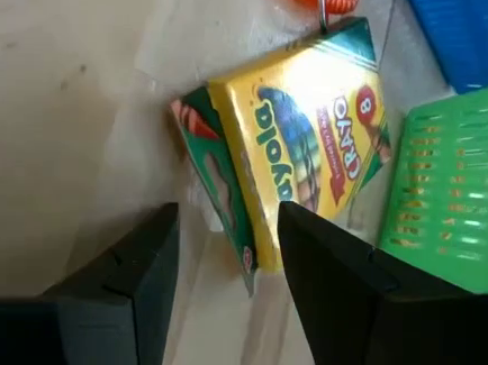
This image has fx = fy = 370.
<question>With pixel columns counted from the left edge, is the green basket at (x=470, y=229)'s column minus the centre column positive or negative?</question>
<answer>positive</answer>
<question>Which direction, left or right, would you tug the green basket at (x=470, y=229) to get it farther from the middle of the image?</question>
<answer>right</answer>
